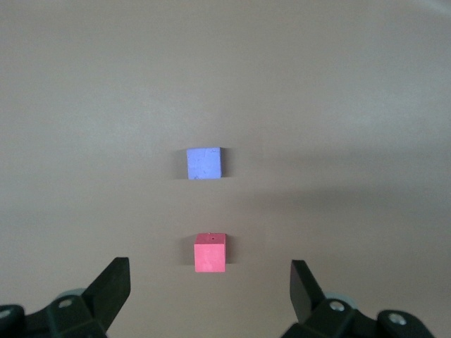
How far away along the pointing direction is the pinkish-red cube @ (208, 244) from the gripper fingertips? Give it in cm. 36.3 cm
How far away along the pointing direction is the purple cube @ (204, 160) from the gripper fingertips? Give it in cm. 35.3 cm
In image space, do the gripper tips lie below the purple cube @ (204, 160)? Yes
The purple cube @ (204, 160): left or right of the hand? Left
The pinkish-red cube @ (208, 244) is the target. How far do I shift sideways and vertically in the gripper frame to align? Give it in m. 0.027 m to the left; 0.113 m down
